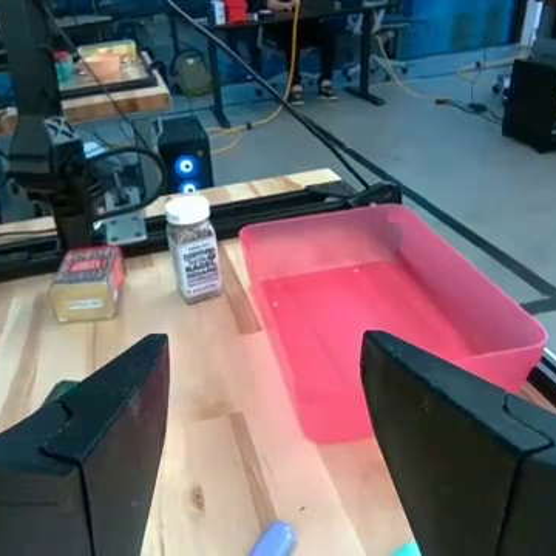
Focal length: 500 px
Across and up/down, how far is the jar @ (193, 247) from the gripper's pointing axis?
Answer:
left: 5.0 cm, down: 9.7 cm
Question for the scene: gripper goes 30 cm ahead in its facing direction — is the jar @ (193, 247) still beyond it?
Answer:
yes
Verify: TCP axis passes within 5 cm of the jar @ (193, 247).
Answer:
no
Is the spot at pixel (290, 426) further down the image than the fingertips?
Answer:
yes
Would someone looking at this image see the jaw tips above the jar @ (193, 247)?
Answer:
no
